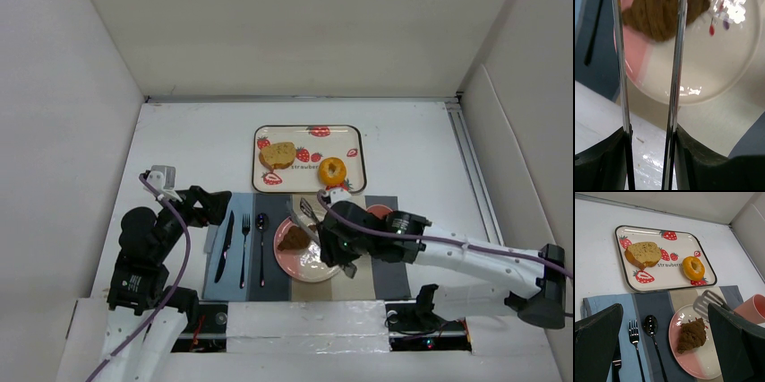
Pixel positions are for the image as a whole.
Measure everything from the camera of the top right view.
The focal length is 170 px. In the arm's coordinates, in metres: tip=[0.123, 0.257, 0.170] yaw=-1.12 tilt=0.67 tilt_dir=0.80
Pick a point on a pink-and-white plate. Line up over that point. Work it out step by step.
Pink-and-white plate: at (712, 64)
Spot straight below the gripper: (677, 94)
Offset right in the picture ≈ 0.054 m
Offset up in the picture ≈ 0.048 m
Picture right, in the arm's axes = (cos(yaw), sin(yaw)) = (cos(-1.12), sin(-1.12)) = (0.436, -0.900)
Picture up, in the arm's axes = (-sin(yaw), cos(yaw)) = (0.900, 0.436)
Move = offset right × picture right + offset up × picture up = 0.054 × (0.436, -0.900) + 0.048 × (0.900, 0.436) = (0.067, -0.028) m
Target = tip + move = (0.123, 0.257) + (0.067, -0.028) = (0.190, 0.229) m
Distance to move = √(0.067² + (-0.028)²) = 0.073 m
Lined up to begin with (within 0.02 m)? 0.073 ≥ 0.02, so no
